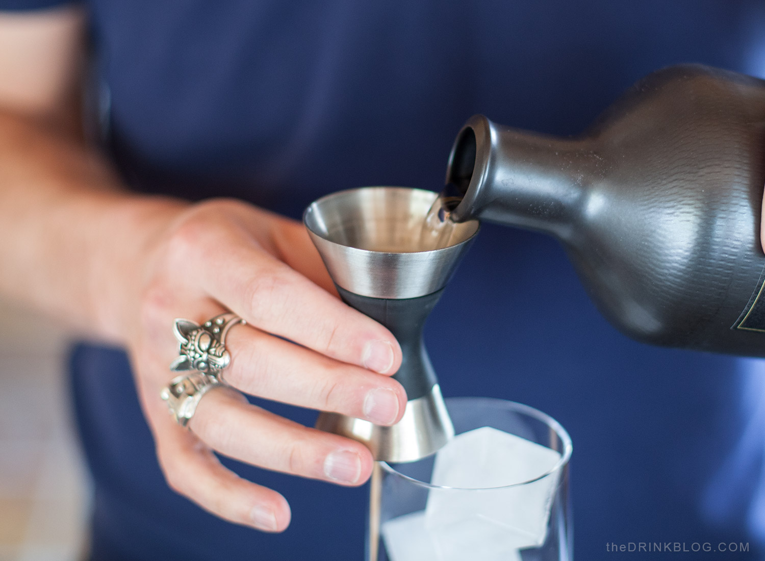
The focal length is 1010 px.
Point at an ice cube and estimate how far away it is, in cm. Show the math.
Position in the image: (486, 502)
Endpoints: (425, 520), (559, 459)
Size in the image = sqrt((559 - 425)^2 + (520 - 459)^2) = 147 px
Real size: about 5.2 cm
Depth = focal length * real size / size in the image = 1010 * 5.2 / 147 = 35.7 cm
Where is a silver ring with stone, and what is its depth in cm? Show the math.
Position in the image: (203, 343)
Endpoints: (174, 371), (235, 314)
Size in the image = sqrt((235 - 174)^2 + (371 - 314)^2) = 83 px
Real size: about 3.2 cm
Depth = focal length * real size / size in the image = 1010 * 3.2 / 83 = 38.9 cm
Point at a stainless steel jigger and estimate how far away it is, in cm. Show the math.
Position in the image: (391, 299)
Endpoints: (375, 186), (411, 460)
Size in the image = sqrt((411 - 375)^2 + (460 - 186)^2) = 276 px
Real size: about 10.5 cm
Depth = focal length * real size / size in the image = 1010 * 10.5 / 276 = 38.4 cm
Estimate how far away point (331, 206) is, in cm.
38.5
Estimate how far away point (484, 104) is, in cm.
48.5
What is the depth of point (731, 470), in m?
0.513
